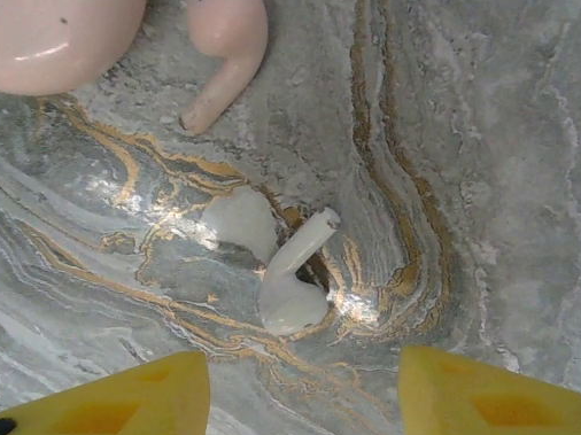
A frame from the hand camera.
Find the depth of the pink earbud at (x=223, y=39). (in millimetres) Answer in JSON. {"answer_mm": 81}
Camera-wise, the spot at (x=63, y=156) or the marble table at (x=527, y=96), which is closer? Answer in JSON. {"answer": "marble table at (x=527, y=96)"}
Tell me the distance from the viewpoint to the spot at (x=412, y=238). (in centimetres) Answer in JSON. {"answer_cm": 10.4}
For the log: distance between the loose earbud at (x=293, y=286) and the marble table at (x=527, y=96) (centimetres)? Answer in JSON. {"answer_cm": 6.6}
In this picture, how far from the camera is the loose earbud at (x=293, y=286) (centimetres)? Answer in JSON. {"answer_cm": 11.1}
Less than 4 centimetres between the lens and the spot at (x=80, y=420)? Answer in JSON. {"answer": false}
